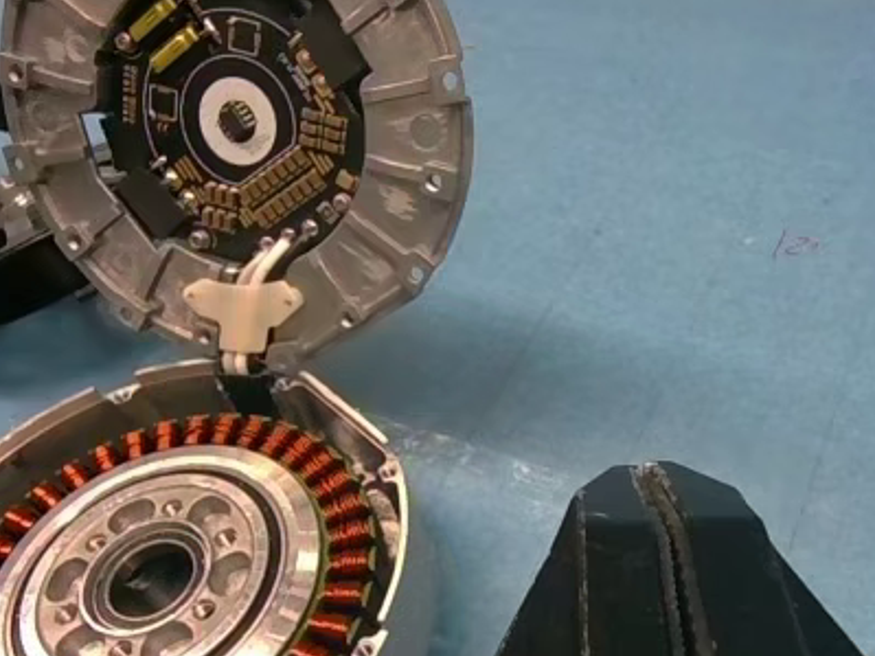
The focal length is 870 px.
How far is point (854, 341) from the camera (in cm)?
20.1
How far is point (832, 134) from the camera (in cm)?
24.8
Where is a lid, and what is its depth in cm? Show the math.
Position in the image: (242, 23)
Endpoints: (9, 119), (470, 119)
Span in the image = 470 - 9 = 461 px
True span ≈ 8.6 cm
Depth = focal length · true span / span in the image = 870 · 8.6 / 461 = 16.2 cm
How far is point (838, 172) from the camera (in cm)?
23.8
